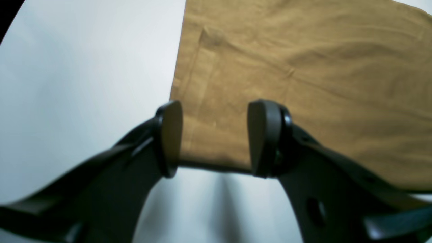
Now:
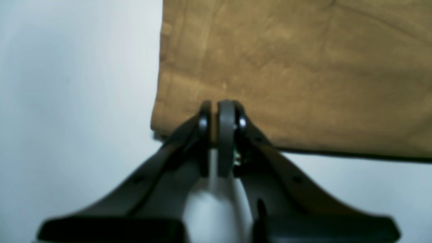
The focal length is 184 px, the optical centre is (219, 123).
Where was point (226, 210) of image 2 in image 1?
[211, 220]
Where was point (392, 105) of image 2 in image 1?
[332, 145]
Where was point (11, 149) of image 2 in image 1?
[38, 162]
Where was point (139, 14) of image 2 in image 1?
[157, 70]
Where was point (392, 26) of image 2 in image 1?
[329, 92]
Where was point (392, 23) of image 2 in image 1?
[330, 90]
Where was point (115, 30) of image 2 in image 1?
[139, 80]
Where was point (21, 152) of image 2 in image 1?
[47, 165]
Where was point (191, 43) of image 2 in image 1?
[193, 93]
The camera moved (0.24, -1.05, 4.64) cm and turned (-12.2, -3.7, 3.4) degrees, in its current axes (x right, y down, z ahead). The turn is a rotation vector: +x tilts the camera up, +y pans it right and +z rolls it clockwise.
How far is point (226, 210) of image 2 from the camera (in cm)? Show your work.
Match in image 1: (211, 220)
Lens distortion: small
Corrected for the turn = (211, 220) rotated by (12.2, 3.7, -3.4) degrees = (227, 174)
Parallax in y = 174 - 210 = -36 px
Pixels from centre = 174 - 123 = 51 px
Depth = (focal length * move down - pixels from centre * move ahead) / parallax = (184 * (-1.05) - 51 * 4.64) / (-36) = (-193.2 - 236.64) / (-36) = -429.84 / (-36) = 11.9 cm
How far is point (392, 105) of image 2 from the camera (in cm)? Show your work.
Match in image 1: (332, 145)
Lens distortion: small
Corrected for the turn = (332, 145) rotated by (12.2, 3.7, -3.4) degrees = (349, 98)
Parallax in x = 349 - 392 = -43 px
Pixels from centre = 349 - 219 = 130 px
Depth = (focal length * move right - pixels from centre * move ahead) / parallax = (184 * 0.24 - 130 * 4.64) / (-43) = (44.16 - 603.2) / (-43) = -559.04 / (-43) = 13.0 cm
